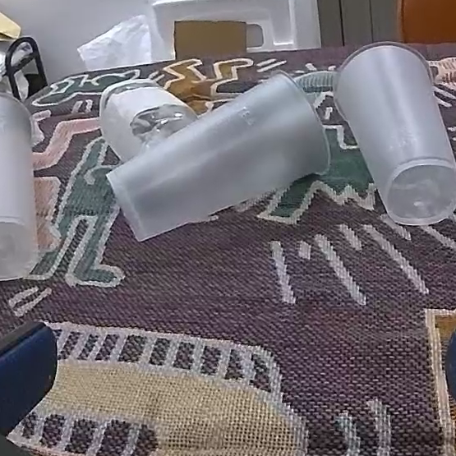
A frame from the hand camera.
Would the frosted cup @ (385, 100) go between two walls 100 mm apart? -> Yes
Which one is closer to the lens, the frosted cup @ (385, 100) or the woven blanket @ (262, 349), in this image? Answer in a sentence. -> The woven blanket is nearer.
how far away is the woven blanket @ (262, 349) from the frosted cup @ (385, 100)
Answer in millimetres. Answer in a sentence. -> They're about 206 mm apart.
